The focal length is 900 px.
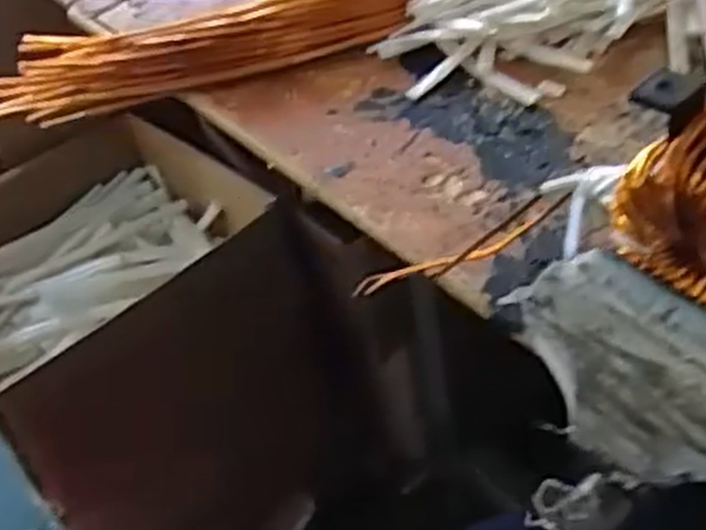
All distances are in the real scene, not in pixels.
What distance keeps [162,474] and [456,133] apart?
55.8 centimetres

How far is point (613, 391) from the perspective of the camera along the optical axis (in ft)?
1.017

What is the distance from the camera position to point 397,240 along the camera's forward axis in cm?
54.2

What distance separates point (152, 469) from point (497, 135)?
22.44 inches

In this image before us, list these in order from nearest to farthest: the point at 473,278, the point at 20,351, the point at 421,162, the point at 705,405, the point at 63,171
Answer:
the point at 705,405
the point at 473,278
the point at 421,162
the point at 20,351
the point at 63,171

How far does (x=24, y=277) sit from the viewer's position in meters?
1.054

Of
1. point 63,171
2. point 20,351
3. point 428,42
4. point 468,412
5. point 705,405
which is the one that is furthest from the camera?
point 468,412

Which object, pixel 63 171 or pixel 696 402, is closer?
pixel 696 402

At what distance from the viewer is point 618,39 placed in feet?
2.057

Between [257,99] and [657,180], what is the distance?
40.8cm

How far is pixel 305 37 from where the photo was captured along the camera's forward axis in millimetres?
662

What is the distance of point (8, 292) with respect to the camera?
104.8 cm

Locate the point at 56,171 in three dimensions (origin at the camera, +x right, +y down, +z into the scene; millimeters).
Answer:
(-360, -115, 1114)

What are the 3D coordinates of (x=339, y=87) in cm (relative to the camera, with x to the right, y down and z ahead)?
(-1.0, -13.0, 65.4)

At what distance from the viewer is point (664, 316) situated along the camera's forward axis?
31.0 cm

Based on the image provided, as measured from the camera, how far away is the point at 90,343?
82.4 centimetres

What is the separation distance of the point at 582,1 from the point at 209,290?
0.440m

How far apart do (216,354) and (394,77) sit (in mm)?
379

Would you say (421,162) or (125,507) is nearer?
(421,162)

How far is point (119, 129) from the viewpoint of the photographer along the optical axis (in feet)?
3.638

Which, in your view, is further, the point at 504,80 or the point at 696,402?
the point at 504,80

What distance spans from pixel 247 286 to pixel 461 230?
15.21 inches

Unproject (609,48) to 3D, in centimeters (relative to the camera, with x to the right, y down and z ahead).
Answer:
(18.4, -15.5, 62.9)
